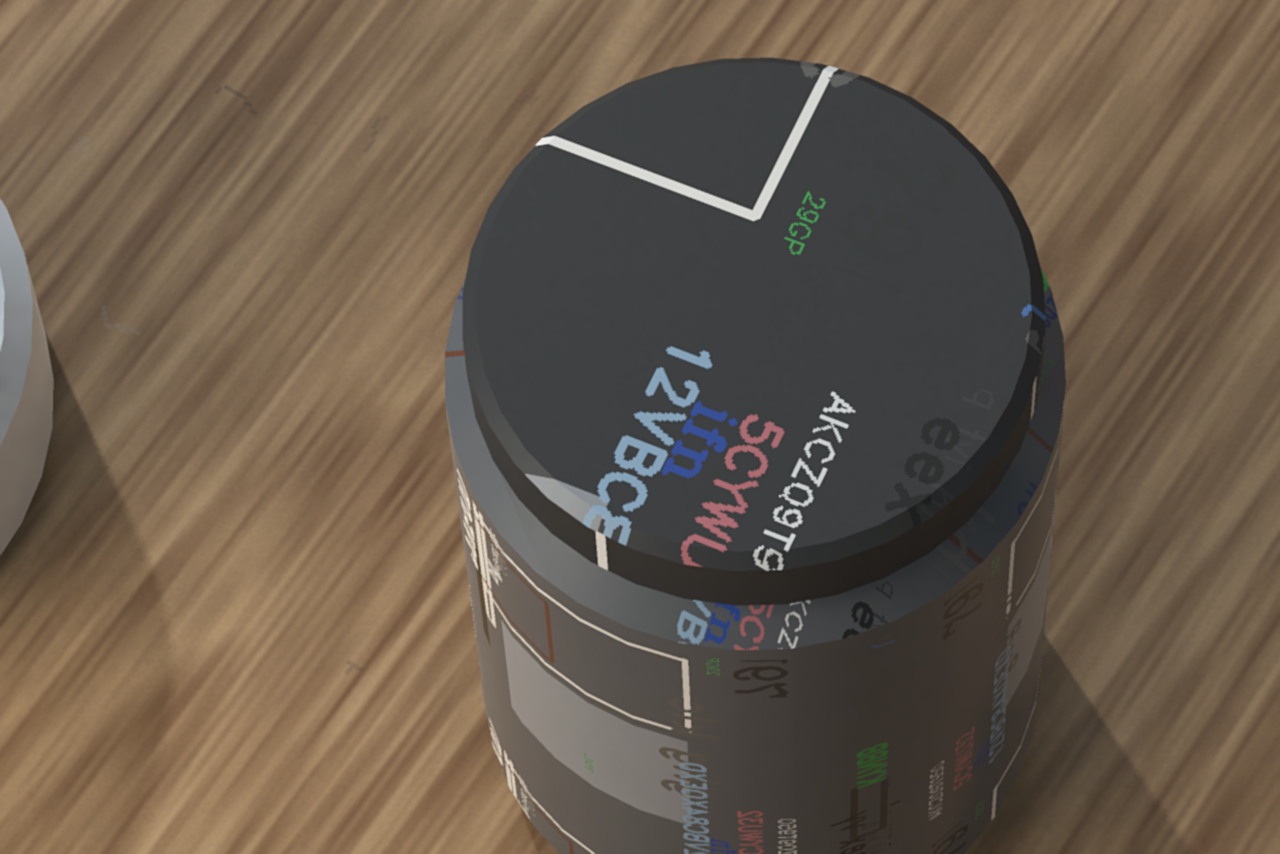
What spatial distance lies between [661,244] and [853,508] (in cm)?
4.9

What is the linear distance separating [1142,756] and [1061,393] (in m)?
0.113

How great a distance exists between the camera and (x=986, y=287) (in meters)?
0.763

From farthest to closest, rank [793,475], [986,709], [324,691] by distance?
[324,691]
[986,709]
[793,475]

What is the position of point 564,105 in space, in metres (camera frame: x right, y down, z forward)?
(-0.013, -0.055, 0.930)

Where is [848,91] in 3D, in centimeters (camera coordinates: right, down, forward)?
(3.0, -4.8, 77.8)

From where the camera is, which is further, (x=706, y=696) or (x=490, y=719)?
(x=490, y=719)

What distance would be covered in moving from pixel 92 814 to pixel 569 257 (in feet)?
0.513

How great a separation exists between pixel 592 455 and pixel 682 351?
2.0cm

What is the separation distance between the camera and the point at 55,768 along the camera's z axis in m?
0.876

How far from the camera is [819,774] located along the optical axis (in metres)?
0.801

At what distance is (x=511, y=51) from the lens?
3.067ft

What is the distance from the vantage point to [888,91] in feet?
2.553

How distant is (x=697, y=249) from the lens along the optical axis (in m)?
0.767

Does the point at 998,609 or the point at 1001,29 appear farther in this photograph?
the point at 1001,29

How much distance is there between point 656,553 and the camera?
747mm

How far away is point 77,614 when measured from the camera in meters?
0.889
